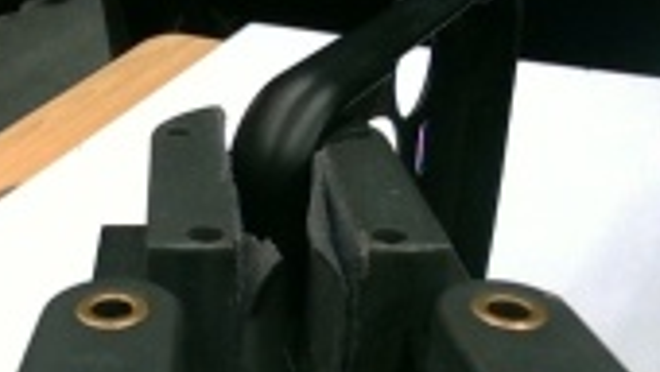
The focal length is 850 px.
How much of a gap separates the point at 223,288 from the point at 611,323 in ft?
1.040

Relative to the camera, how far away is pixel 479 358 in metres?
0.071

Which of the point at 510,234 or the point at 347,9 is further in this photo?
the point at 347,9

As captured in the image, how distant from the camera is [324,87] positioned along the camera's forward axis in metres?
0.109

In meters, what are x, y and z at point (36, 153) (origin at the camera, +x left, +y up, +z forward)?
(0.199, 0.023, 0.553)

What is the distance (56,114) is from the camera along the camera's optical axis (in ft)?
1.985

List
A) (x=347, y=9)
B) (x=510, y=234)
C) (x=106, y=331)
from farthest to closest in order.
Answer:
(x=347, y=9), (x=510, y=234), (x=106, y=331)

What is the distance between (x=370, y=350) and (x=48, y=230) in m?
0.399

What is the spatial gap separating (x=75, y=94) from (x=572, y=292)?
401mm

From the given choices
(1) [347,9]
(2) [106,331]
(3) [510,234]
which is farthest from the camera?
(1) [347,9]

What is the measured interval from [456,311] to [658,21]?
119.6 centimetres

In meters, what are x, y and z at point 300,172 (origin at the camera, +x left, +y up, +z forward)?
(0.004, 0.002, 0.104)

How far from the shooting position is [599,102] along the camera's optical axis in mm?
529

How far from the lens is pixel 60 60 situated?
224.0cm

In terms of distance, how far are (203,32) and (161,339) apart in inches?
62.15

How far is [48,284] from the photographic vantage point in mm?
410

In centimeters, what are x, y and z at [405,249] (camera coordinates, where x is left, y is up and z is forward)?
(-0.7, -0.6, 8.4)

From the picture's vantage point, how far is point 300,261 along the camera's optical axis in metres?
0.105

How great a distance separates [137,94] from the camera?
0.614 metres

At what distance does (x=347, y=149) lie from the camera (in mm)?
105

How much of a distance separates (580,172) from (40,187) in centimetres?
30.4
